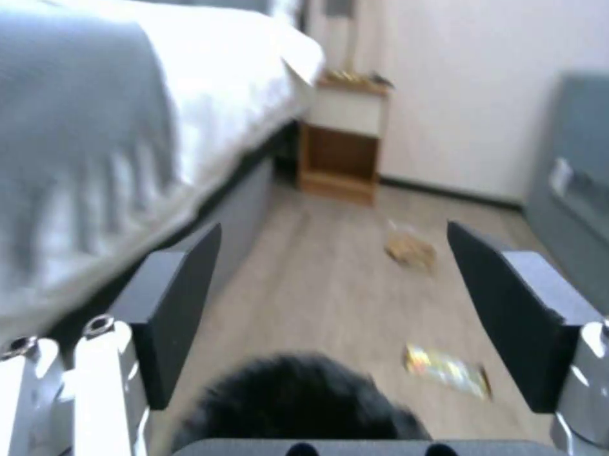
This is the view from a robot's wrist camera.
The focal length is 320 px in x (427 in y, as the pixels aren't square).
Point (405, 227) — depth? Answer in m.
1.48
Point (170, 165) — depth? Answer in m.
0.55
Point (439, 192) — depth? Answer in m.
1.86
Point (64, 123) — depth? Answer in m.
0.38
